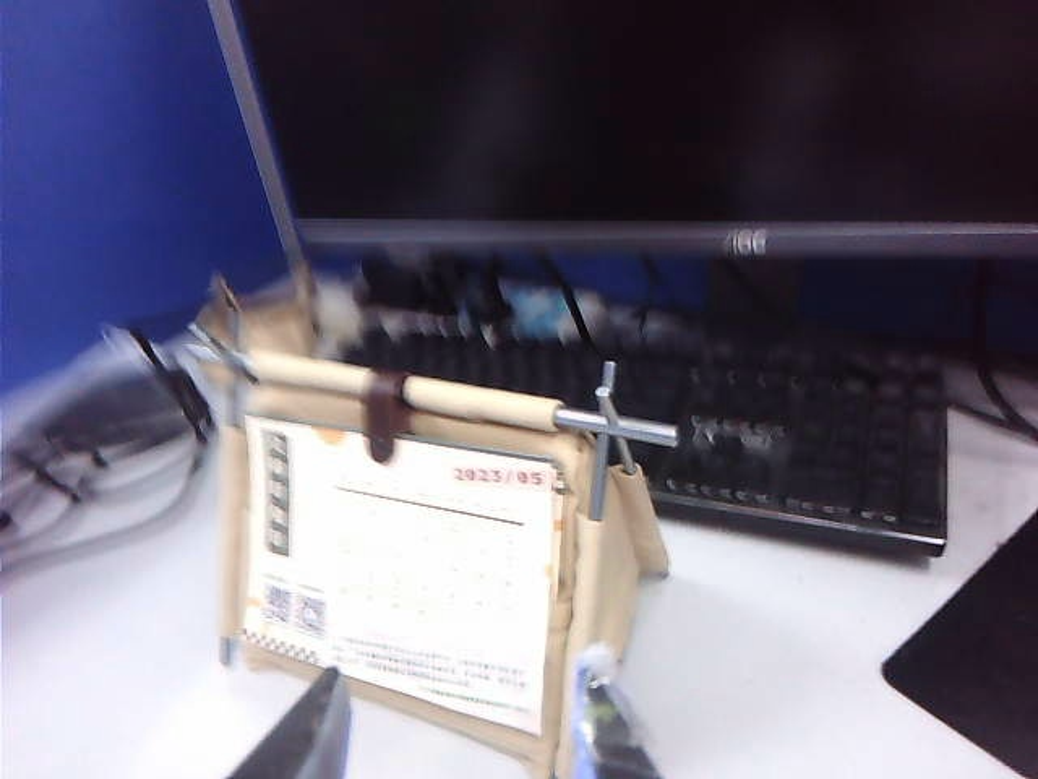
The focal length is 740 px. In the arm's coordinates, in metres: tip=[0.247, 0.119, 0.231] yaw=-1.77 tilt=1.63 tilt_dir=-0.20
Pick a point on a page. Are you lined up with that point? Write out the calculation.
Page: pixel (407, 568)
Going straight down, the gripper lands: below the image
Offset right in the image: about -0.064 m
Offset up in the image: about 0.176 m
Image right, in the arm's axes = (cos(yaw), sin(yaw)) = (cos(-1.77), sin(-1.77)) = (-0.198, -0.980)
Image up, in the arm's axes = (-sin(yaw), cos(yaw)) = (0.980, -0.198)
Move = offset right * image right + offset up * image up = -0.064 * (-0.198, -0.980) + 0.176 * (0.980, -0.198) = (0.185, 0.028) m
Target = tip + move = (0.247, 0.119) + (0.185, 0.028) = (0.432, 0.147) m
Distance to move = sqrt(0.185^2 + 0.028^2) = 0.187 m
Lined up (within 0.02 m)? 0.187 >= 0.02, so no
